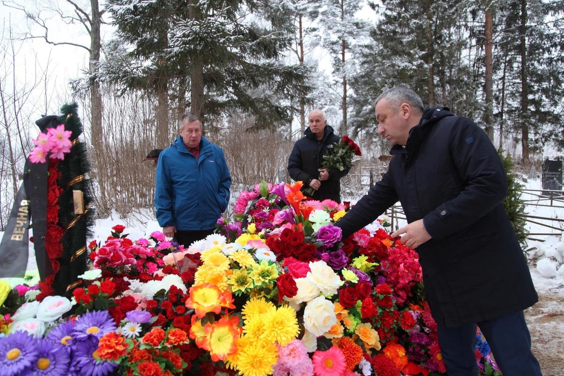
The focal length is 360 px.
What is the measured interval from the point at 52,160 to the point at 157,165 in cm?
191

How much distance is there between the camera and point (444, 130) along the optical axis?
1597 mm

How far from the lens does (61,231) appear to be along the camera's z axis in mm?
1260

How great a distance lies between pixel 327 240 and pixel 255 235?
0.44 metres

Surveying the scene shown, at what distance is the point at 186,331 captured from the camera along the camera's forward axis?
4.43 ft

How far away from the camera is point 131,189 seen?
7.16 metres

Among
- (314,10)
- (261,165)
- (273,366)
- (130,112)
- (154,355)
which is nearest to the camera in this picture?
(154,355)

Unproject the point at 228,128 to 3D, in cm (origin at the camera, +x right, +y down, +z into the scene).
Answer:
(-137, -151, 923)

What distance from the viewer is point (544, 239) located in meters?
5.92

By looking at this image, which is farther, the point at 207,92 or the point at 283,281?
the point at 207,92

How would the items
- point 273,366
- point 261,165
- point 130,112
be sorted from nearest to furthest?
point 273,366
point 130,112
point 261,165

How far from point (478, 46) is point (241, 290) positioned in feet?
74.3

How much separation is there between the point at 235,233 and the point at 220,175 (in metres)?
1.34

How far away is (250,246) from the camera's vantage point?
1.82 metres

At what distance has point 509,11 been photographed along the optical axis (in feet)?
67.4

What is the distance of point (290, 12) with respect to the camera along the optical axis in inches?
605

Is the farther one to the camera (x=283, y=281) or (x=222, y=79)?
(x=222, y=79)

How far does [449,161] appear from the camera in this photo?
62.2 inches

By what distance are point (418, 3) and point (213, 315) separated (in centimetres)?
2072

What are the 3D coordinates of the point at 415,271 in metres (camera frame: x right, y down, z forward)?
(0.79, 0.50, 2.15)

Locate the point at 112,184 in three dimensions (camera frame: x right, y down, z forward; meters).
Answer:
(-3.30, -0.07, 7.07)

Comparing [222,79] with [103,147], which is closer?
[103,147]

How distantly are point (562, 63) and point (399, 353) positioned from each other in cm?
2772
